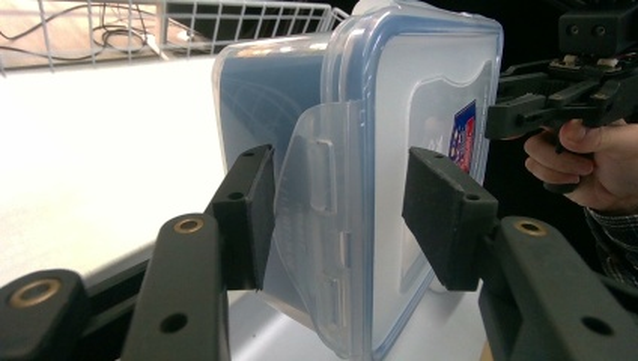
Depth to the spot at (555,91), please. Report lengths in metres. About 0.255 metres.
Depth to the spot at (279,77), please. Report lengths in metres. About 0.128 metres.
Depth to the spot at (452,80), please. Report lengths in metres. About 0.189 metres.
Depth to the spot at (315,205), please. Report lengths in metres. About 0.128 metres.
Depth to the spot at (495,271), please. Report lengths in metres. About 0.075 metres.
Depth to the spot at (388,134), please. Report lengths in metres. About 0.134 metres.
